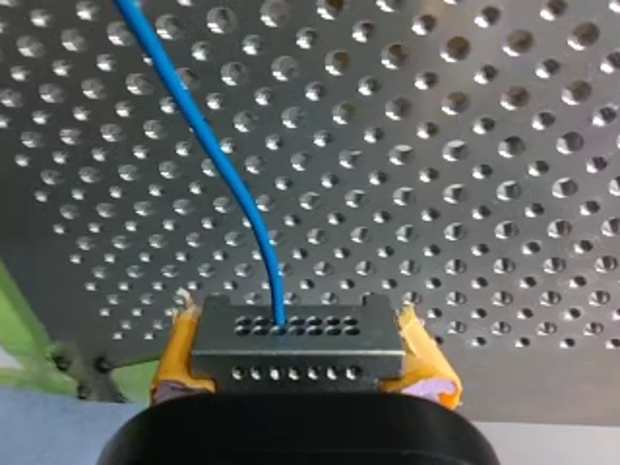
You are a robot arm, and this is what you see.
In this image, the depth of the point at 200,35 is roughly twenty-two centimetres.
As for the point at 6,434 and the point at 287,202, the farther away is the point at 6,434.
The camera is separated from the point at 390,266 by twenty-seven centimetres.
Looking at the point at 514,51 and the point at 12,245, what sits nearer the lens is the point at 514,51.
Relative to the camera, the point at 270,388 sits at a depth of eleven centimetres.
